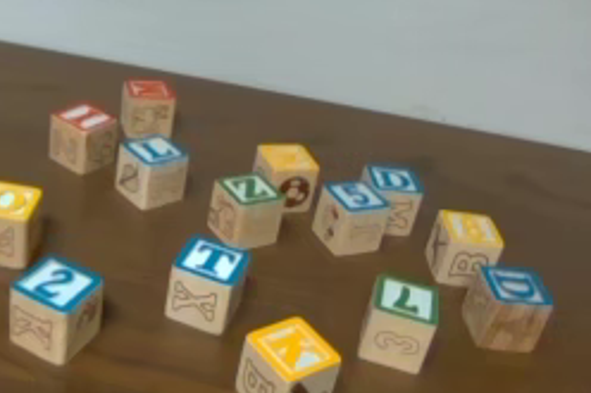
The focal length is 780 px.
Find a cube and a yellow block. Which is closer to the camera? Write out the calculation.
Cube: pixel (206, 287), depth ≈ 35.1 cm
Yellow block: pixel (291, 344), depth ≈ 31.5 cm
Compare the depths: 31.5 < 35.1
Closer: yellow block
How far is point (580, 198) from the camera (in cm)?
53.2
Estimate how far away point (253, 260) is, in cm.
41.6
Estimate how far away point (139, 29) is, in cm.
60.6
